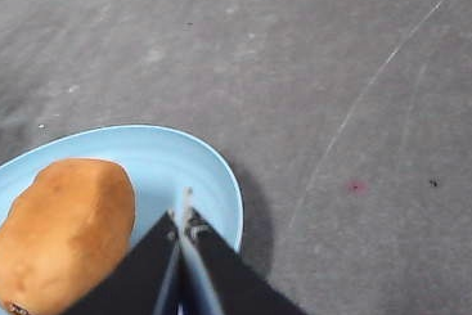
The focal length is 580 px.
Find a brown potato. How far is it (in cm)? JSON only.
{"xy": [62, 239], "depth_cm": 25.8}
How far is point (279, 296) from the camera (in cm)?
9.1
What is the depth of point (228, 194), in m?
0.30
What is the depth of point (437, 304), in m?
0.23
